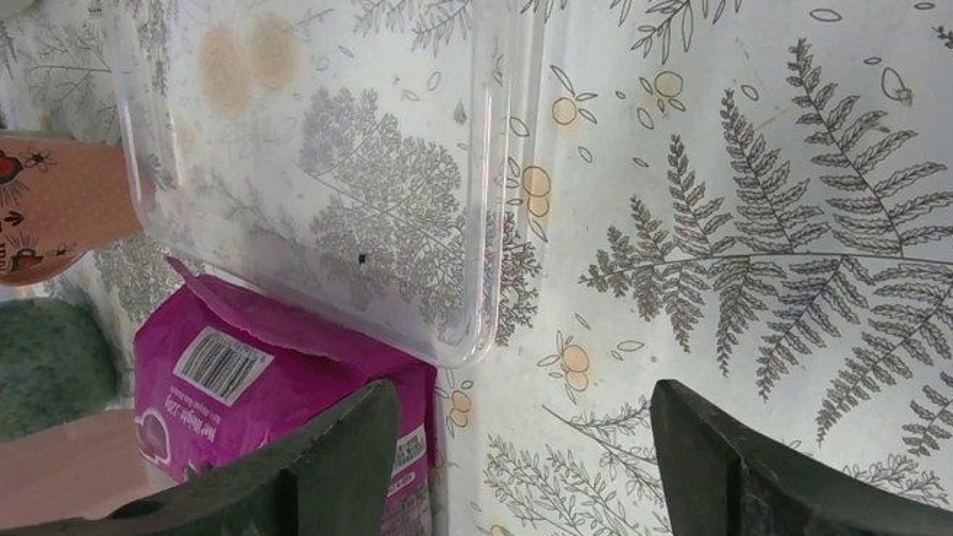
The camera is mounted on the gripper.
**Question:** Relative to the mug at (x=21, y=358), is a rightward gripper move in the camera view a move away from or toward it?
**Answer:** Away from.

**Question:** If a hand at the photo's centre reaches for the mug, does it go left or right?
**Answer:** Left.

